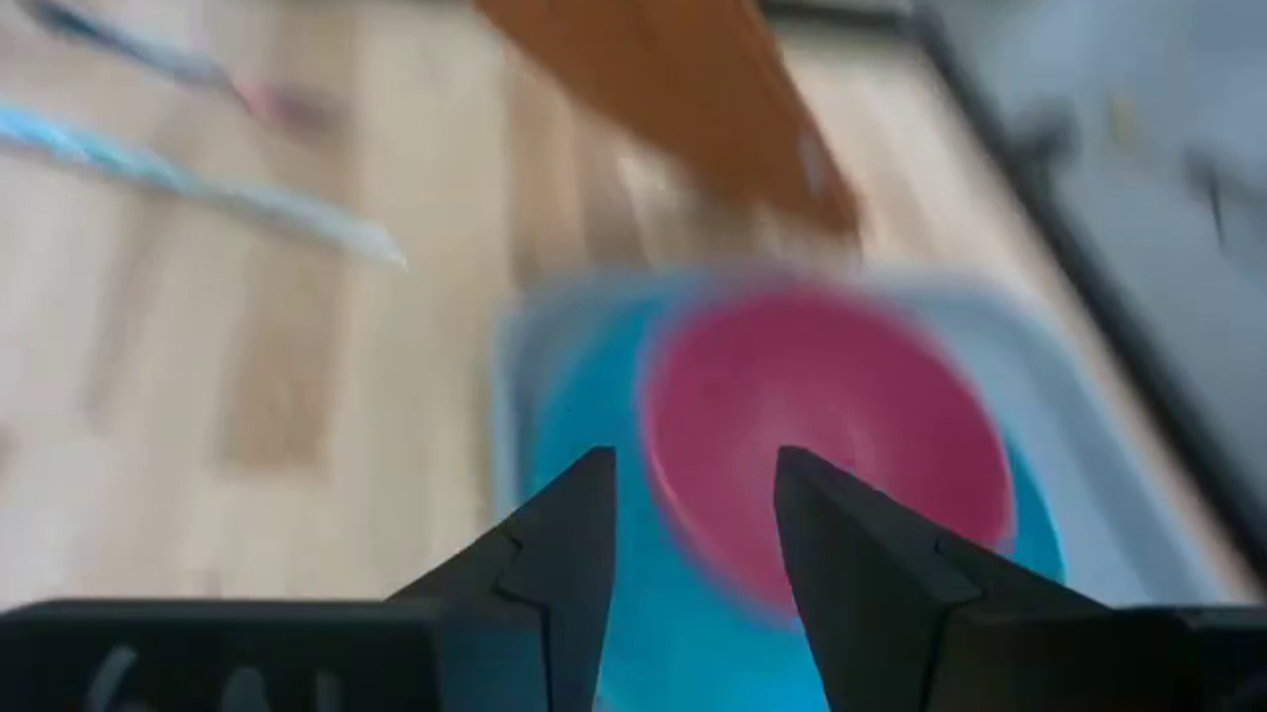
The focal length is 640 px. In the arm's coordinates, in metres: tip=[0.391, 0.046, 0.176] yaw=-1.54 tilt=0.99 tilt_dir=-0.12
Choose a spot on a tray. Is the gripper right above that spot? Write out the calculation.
Tray: pixel (1133, 560)
Spot straight below the gripper: (555, 664)
Offset right in the picture: about 0.311 m
Offset up in the picture: about 0.064 m
Picture right, in the arm's axes = (cos(yaw), sin(yaw)) = (cos(-1.54), sin(-1.54)) = (0.031, -1.000)
Picture up, in the arm's axes = (-sin(yaw), cos(yaw)) = (1.000, 0.031)
Move = offset right * picture right + offset up * picture up = 0.311 * (0.031, -1.000) + 0.064 * (1.000, 0.031) = (0.074, -0.309) m
New position = tip + move = (0.391, 0.046) + (0.074, -0.309) = (0.465, -0.263) m
Length of the move = sqrt(0.074^2 + (-0.309)^2) = 0.318 m
Lined up (within 0.02 m)? 0.318 >= 0.02, so no
